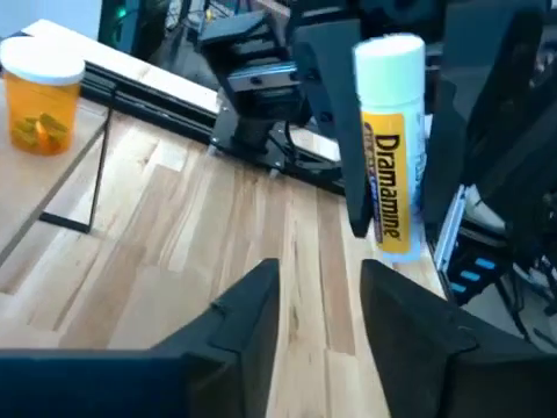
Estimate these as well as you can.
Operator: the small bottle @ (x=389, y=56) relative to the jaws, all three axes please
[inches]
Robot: Right by 0.8 inches, up by 2.4 inches and forward by 1.2 inches.
